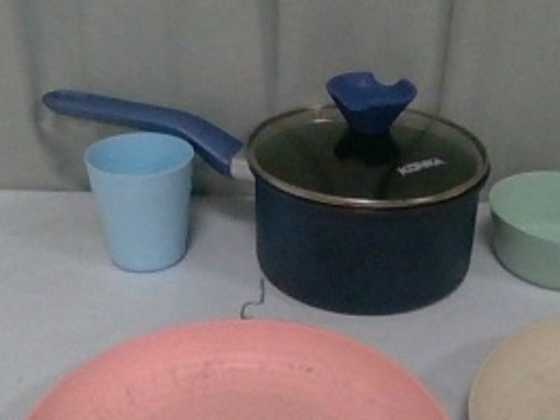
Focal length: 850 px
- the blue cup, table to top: 86 mm.
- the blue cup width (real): 64 mm.
